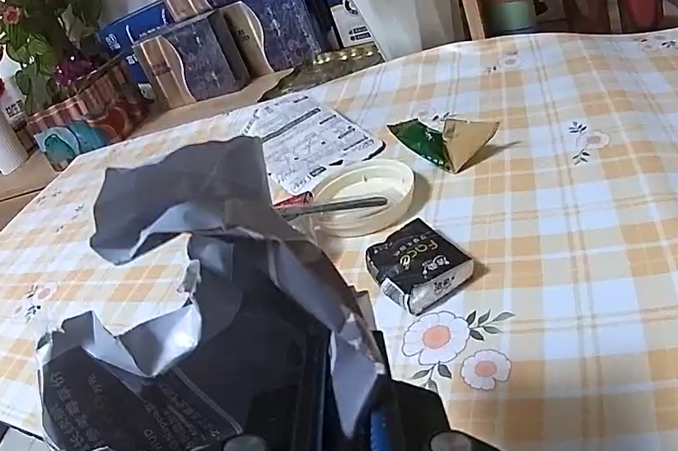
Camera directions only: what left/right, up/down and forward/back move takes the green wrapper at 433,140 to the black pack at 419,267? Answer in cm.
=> 3.0 cm to the left, 9.8 cm down, 11.1 cm back
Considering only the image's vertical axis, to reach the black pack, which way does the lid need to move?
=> down
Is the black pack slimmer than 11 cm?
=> yes
